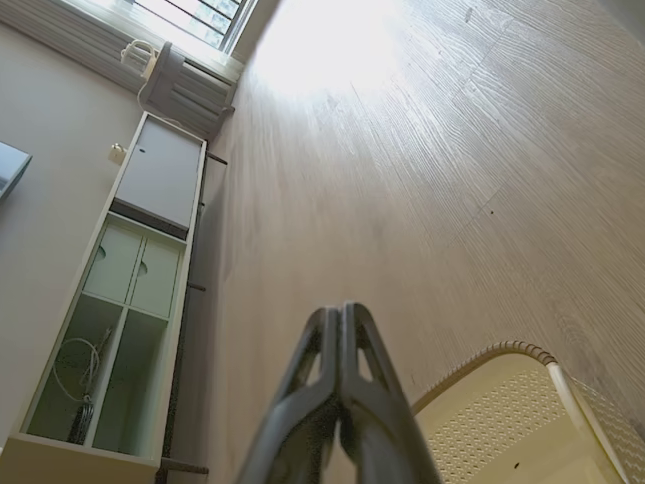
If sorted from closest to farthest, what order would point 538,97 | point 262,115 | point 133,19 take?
point 538,97, point 262,115, point 133,19

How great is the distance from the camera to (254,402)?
4.241 feet

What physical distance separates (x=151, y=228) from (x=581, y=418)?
1866 millimetres

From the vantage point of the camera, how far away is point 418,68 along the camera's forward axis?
1162 millimetres

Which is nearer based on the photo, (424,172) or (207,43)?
(424,172)

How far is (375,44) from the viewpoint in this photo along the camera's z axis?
1481 millimetres

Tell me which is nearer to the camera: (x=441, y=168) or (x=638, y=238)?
(x=638, y=238)

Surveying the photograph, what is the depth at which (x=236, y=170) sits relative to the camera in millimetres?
2506

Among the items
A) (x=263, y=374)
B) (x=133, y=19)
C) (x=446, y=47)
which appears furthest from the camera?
(x=133, y=19)

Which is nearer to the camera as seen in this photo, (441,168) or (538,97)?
(538,97)

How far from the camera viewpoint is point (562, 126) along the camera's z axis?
2.278 ft

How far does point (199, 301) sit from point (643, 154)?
1.912 metres

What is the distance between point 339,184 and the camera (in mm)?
1331

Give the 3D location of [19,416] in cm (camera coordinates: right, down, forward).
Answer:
(-74.0, 42.7, 121.4)

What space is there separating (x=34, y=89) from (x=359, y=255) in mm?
2849

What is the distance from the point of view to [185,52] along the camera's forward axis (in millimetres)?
3478

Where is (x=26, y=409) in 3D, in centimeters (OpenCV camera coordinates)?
(-73.9, 41.9, 124.1)

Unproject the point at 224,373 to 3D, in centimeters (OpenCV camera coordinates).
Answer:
(-30.9, 41.8, 157.4)

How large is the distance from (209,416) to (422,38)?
4.132 ft

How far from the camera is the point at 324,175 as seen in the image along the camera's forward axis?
1.447 metres

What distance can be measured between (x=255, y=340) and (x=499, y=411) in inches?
40.65

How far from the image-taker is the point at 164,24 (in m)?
3.622

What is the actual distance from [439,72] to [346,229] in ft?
1.361
